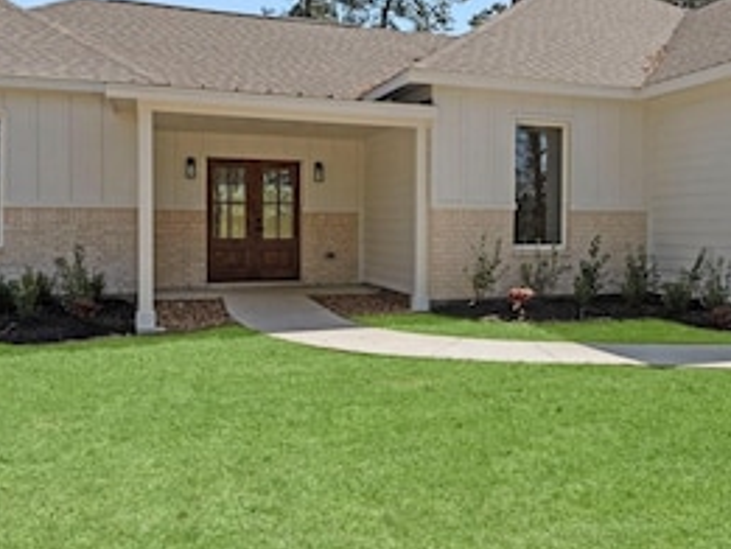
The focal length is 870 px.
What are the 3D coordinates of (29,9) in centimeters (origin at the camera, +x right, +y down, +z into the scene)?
(-512, -412, 1399)

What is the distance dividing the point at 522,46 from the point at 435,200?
279 cm

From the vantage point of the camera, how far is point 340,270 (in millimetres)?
14995

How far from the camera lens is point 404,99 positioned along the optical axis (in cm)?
1267

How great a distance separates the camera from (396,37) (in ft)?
54.2

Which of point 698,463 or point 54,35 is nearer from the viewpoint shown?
point 698,463

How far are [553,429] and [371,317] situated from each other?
5592 millimetres

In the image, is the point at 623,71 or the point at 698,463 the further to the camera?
the point at 623,71

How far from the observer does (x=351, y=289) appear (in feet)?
46.7

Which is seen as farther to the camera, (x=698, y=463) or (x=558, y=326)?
(x=558, y=326)

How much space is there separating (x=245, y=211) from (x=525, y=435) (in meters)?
9.76

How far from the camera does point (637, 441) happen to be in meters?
5.20

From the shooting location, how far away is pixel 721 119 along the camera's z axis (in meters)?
11.0

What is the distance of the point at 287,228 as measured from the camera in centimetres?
1477

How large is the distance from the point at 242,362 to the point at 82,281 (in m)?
4.32

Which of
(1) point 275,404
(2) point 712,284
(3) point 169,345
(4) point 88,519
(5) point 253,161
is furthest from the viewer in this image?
(5) point 253,161

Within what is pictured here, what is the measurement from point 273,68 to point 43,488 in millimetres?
10536

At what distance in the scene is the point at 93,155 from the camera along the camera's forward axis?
40.2 feet

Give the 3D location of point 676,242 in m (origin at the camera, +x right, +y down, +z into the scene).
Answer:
(4.43, -0.46, 11.98)

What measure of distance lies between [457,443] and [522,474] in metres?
0.65

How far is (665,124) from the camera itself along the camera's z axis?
12.2 m

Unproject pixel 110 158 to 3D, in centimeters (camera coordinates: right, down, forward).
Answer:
(-342, -161, 1233)

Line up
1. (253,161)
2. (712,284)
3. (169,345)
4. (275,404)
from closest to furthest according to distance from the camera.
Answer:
(275,404), (169,345), (712,284), (253,161)
